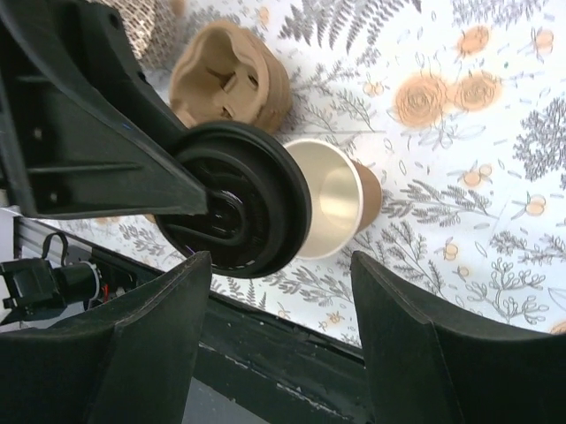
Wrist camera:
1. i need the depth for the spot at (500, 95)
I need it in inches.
around 10.3 in
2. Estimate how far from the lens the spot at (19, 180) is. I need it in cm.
around 15.4 cm
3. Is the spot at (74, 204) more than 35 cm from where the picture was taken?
no
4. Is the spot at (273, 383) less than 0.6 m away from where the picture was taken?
yes
